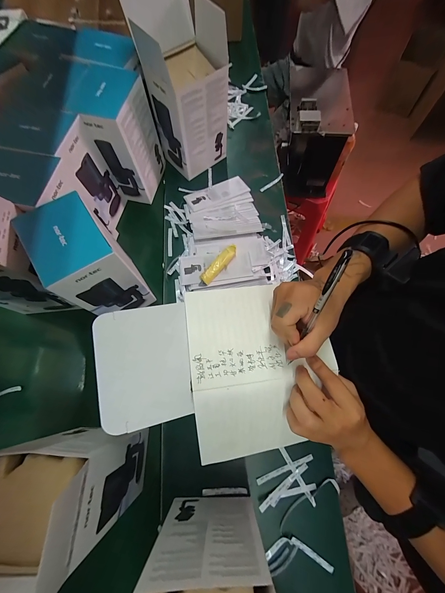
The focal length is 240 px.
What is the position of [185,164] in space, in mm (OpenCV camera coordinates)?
(-100, -365, 686)

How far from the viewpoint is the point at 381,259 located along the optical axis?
298 millimetres

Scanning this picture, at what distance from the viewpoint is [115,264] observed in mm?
413

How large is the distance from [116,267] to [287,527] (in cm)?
57.9

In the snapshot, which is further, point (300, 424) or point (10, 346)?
point (10, 346)

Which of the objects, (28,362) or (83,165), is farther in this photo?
(28,362)

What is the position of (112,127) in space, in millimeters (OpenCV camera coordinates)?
(-219, -341, 512)

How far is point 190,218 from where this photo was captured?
65.6 centimetres

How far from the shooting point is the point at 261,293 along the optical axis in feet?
1.084

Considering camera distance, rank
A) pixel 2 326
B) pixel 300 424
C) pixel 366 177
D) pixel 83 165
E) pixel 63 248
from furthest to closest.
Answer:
pixel 366 177 → pixel 2 326 → pixel 83 165 → pixel 63 248 → pixel 300 424

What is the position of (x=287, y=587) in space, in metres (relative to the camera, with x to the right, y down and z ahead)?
(0.118, 0.524, 0.394)

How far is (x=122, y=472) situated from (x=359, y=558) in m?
1.301

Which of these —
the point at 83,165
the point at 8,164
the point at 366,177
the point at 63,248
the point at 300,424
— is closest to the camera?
the point at 300,424

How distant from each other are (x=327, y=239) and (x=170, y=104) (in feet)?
4.004

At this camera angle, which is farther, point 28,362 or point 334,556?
point 28,362

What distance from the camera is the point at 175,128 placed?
0.604 m

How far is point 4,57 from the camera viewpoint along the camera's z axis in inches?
22.60

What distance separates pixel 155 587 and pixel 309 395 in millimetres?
259

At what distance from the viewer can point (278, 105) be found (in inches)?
50.19

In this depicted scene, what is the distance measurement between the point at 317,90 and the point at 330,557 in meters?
1.462

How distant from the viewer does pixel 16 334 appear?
1.311 meters

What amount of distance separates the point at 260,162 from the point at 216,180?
16.4 cm

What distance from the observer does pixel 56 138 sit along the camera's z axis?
1.573 feet
